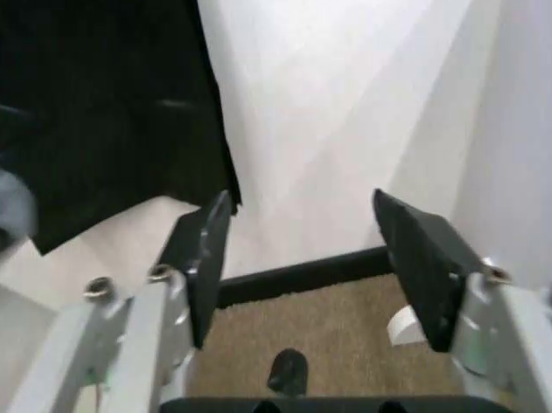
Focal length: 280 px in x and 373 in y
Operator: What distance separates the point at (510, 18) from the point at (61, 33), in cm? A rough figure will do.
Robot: 49 centimeters
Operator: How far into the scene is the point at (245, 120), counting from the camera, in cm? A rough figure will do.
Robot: 37 centimeters
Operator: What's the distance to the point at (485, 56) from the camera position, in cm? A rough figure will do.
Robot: 36 centimeters
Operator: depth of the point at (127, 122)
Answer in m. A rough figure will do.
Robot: 0.34 meters
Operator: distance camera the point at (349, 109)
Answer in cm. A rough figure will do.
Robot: 37 centimeters
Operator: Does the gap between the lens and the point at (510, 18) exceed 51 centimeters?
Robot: no
